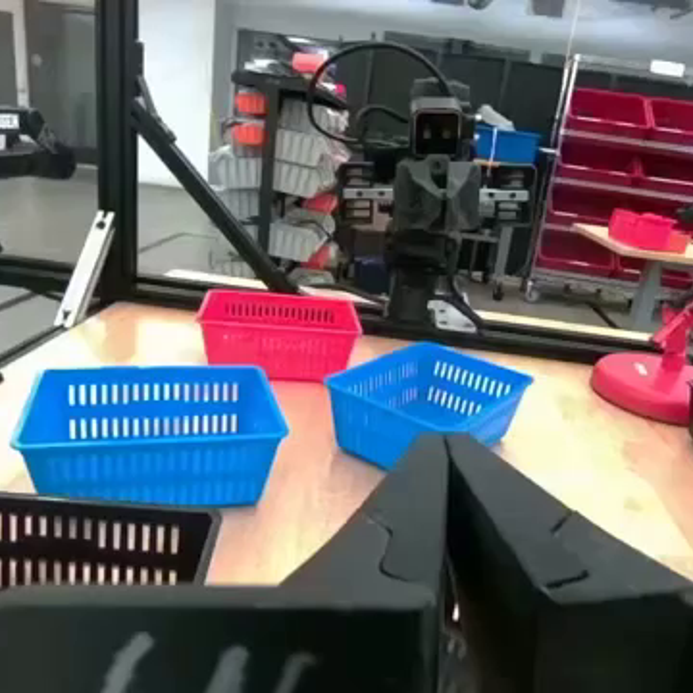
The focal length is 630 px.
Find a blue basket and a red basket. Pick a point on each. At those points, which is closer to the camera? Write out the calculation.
Blue basket: pixel (191, 461), depth ≈ 36.3 cm
Red basket: pixel (282, 333), depth ≈ 56.6 cm
Depths: 36.3 < 56.6
Closer: blue basket
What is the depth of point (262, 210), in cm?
261.5
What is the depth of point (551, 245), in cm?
407.7
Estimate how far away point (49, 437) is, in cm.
39.7
